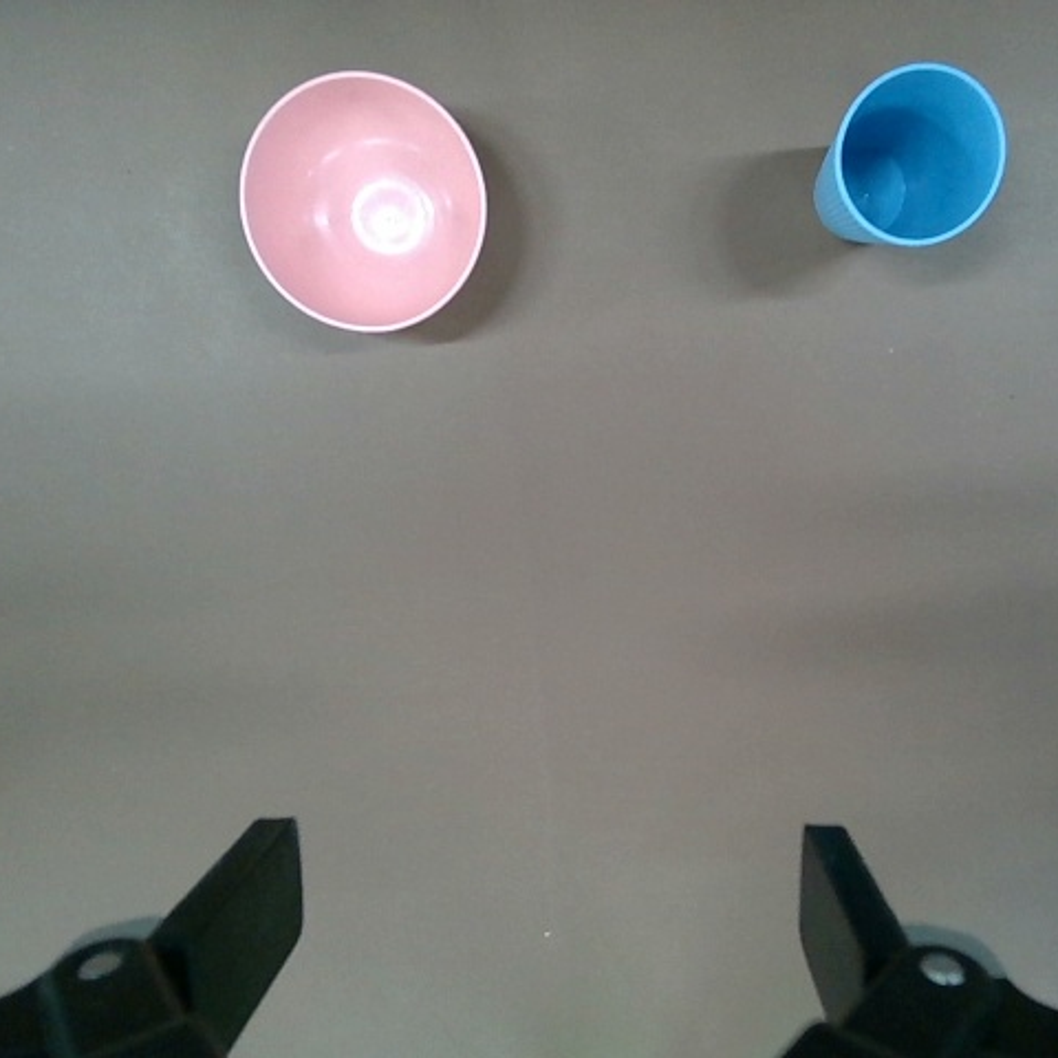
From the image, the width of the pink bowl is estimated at 13.5 cm.
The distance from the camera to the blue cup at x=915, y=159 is 49.0 cm.
